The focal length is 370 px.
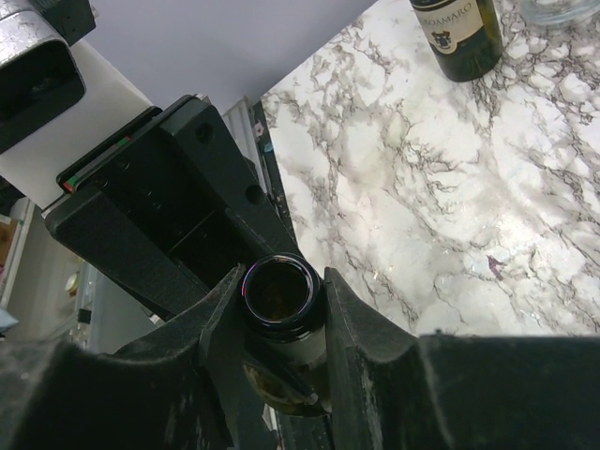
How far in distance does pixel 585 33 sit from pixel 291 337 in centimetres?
48.7

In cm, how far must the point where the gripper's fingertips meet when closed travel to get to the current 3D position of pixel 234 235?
3.1

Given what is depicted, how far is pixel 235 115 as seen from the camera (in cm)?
76.8

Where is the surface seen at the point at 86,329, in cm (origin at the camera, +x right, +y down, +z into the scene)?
(-46.4, 21.9, 78.1)

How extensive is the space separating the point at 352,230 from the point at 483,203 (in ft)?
0.515

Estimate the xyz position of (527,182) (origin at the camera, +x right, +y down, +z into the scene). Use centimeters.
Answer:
(22.9, -4.6, 37.1)

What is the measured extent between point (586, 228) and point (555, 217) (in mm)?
26

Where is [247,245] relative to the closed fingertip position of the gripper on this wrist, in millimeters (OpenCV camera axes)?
(-18, -12, 10)

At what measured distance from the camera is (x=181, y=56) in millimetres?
676

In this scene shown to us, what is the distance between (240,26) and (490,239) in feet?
1.839

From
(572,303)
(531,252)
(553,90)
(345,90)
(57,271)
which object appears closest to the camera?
(572,303)

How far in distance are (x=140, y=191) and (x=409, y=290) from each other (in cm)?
32.5

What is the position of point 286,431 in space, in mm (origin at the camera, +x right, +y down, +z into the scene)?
(-19, 234, 418)

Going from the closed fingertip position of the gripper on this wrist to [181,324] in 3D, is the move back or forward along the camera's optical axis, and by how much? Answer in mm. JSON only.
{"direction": "back", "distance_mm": 61}

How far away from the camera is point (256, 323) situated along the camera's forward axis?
0.381ft

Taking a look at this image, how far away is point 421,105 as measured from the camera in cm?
49.1

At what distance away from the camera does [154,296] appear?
140mm

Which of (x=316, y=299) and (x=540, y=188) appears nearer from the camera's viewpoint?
(x=316, y=299)

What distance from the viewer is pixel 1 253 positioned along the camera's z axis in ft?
6.086

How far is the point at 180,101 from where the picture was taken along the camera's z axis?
147mm

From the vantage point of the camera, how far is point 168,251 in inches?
5.82

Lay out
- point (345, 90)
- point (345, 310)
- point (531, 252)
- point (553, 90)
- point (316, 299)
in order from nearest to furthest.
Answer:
1. point (345, 310)
2. point (316, 299)
3. point (531, 252)
4. point (553, 90)
5. point (345, 90)

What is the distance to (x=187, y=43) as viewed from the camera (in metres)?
0.660

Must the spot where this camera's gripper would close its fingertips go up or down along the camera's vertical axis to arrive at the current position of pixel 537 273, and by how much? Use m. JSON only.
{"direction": "down", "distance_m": 0.022}

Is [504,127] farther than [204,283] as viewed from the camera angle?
Yes

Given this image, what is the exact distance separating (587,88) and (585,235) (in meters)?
0.163

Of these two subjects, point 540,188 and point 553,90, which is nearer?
point 540,188
